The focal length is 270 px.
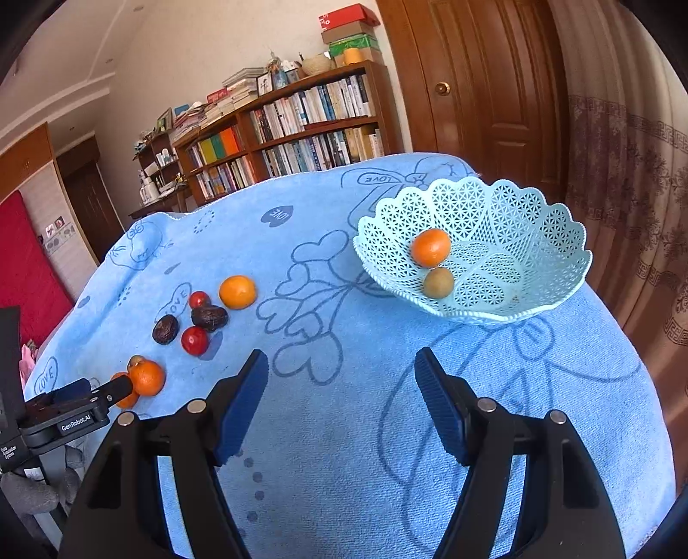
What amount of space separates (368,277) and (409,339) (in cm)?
9.0

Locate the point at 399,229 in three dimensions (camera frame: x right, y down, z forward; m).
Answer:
(0.062, -0.058, 0.280)

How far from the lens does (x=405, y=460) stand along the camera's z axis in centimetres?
12.7

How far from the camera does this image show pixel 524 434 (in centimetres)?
5.8

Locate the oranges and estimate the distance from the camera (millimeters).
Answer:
(147, 377), 190 millimeters

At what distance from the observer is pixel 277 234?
1.258 feet

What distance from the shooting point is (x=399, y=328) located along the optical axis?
0.679 feet

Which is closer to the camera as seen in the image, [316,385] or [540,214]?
[316,385]

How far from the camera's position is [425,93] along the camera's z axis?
970 millimetres

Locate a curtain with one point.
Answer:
(637,181)

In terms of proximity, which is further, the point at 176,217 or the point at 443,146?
the point at 443,146

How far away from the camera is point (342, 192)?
460mm

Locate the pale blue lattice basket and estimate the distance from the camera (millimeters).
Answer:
[533, 224], 219 millimeters

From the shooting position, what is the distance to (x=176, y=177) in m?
2.072

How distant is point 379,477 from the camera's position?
122 mm

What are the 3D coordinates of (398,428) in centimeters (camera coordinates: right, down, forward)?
(3.5, 9.0, 14.4)

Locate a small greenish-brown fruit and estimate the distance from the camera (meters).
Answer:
[439, 283], 0.210 meters

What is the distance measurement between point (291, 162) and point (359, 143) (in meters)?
0.433

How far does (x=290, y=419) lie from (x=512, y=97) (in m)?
1.378

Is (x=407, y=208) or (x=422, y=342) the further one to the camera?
(x=407, y=208)

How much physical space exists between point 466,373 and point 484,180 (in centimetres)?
128.1
